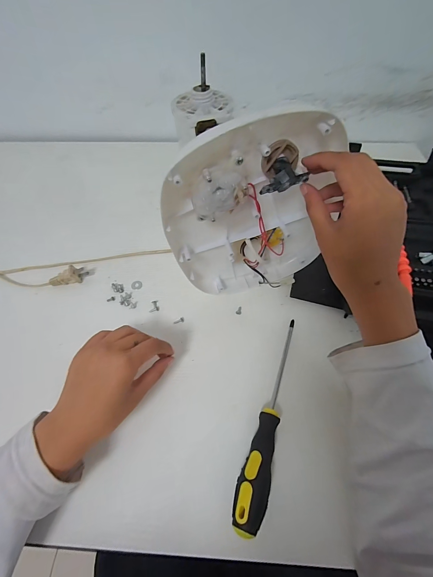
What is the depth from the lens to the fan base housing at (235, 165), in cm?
30.5
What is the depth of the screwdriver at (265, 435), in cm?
28.9
